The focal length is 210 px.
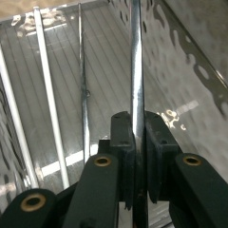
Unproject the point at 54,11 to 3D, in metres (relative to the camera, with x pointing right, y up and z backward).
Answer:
(-0.072, 0.124, -0.250)

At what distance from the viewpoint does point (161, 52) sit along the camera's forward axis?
0.19 m

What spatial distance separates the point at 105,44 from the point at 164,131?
175 mm

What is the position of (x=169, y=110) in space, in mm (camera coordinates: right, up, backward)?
(55, 3, -204)

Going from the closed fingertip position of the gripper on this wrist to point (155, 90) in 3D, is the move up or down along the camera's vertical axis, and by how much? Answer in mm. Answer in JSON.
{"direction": "up", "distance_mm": 32}

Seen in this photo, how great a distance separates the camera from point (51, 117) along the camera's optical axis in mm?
191

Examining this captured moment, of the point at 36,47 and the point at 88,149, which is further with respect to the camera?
the point at 36,47

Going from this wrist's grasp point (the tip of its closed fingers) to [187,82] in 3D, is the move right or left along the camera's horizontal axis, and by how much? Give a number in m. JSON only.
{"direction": "right", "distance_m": 0.049}

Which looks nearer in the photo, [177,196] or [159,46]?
[177,196]

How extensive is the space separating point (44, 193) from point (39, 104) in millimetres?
150

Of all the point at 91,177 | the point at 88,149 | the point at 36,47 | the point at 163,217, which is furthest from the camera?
the point at 36,47

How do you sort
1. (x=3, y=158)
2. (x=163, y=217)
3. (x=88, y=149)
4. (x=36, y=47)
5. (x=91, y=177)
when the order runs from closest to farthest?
(x=91, y=177) < (x=3, y=158) < (x=163, y=217) < (x=88, y=149) < (x=36, y=47)

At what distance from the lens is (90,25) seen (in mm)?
245

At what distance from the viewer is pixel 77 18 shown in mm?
248

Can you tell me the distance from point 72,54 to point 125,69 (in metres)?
0.06

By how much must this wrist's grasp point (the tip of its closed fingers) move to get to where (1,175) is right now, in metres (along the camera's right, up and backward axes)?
(-0.078, -0.029, -0.009)

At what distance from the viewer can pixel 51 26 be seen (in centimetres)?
24.0

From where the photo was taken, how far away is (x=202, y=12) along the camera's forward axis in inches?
7.70

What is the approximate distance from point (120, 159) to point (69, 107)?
132 millimetres

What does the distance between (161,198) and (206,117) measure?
0.10m

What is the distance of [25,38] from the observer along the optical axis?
230 millimetres

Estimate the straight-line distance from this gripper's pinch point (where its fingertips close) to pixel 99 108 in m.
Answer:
0.09

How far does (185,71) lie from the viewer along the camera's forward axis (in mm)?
167

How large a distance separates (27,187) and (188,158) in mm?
139

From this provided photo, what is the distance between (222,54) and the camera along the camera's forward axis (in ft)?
0.62

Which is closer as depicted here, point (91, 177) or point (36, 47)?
point (91, 177)

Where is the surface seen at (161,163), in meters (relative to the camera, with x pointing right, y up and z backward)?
(0.017, -0.018, -0.074)
